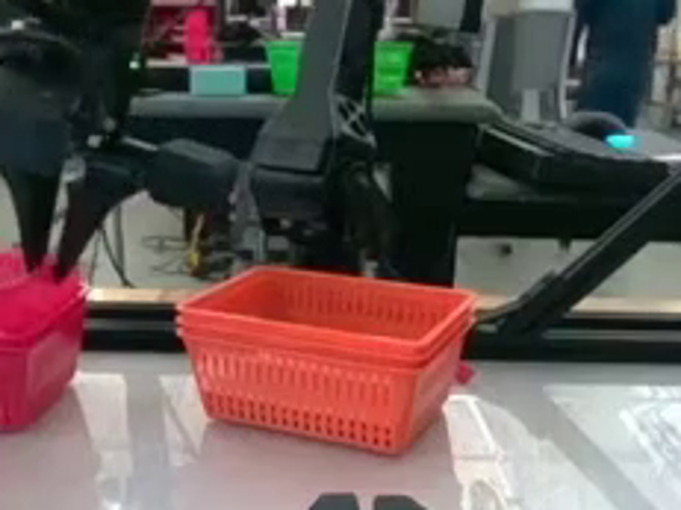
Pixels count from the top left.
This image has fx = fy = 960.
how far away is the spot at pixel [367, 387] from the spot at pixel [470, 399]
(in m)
About 0.112 meters.
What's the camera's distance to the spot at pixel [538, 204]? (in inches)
About 41.1 inches.
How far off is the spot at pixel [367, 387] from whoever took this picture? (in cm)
About 52.5 centimeters.
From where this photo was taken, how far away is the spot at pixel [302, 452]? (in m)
About 0.530 meters.
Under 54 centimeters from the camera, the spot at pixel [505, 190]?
Nope.
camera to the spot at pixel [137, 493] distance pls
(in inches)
About 18.7 inches.
